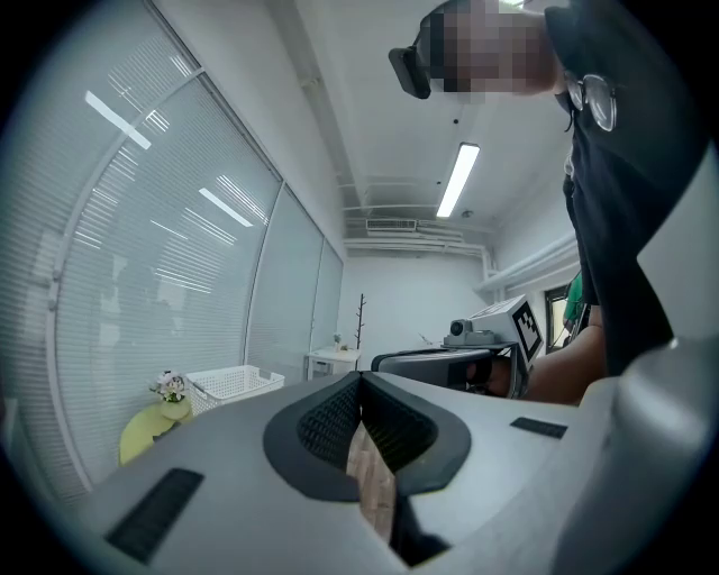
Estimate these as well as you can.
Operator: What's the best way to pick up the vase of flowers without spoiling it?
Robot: Grip the vase gently, avoiding the blooms.
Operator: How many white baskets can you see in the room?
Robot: There is one white basket.
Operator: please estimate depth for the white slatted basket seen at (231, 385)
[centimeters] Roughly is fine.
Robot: ~63 cm.
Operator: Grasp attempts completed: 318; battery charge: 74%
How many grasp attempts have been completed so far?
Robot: 318 grasp attempts have been completed.
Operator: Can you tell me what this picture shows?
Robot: A fisheye view over a grey gripper with dark jaws shows a white room with blind-covered glass panels, a basket, flowers, and a person in dark clothes leaning in at the right.
